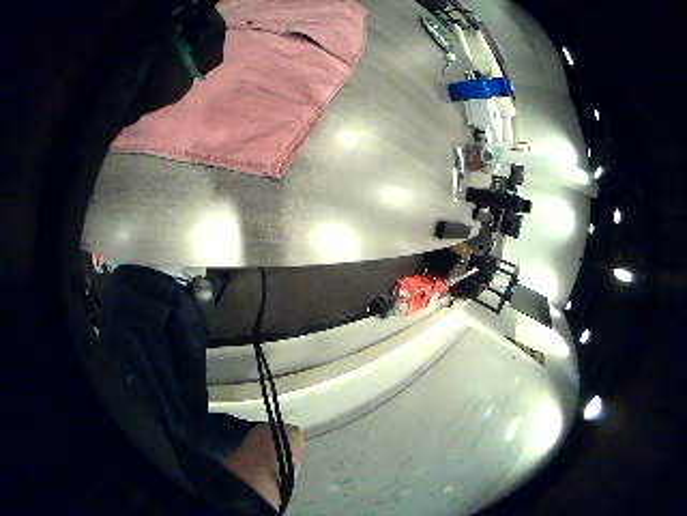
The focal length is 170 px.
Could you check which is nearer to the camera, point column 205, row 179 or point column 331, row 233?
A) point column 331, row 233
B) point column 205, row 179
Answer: B
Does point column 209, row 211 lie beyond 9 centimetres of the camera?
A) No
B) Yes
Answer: B
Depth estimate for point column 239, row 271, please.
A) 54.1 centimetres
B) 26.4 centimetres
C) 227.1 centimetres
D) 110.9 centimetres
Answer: D
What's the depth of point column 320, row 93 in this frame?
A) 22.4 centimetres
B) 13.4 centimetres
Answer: A
